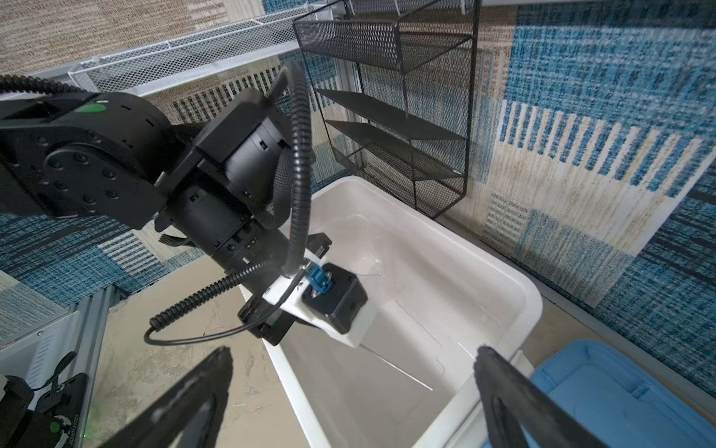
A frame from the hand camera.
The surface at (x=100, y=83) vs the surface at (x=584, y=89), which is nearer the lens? The surface at (x=584, y=89).
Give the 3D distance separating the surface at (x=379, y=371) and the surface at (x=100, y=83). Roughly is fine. 64 centimetres.
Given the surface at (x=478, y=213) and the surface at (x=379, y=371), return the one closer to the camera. The surface at (x=379, y=371).
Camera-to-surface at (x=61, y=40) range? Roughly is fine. 41 centimetres.
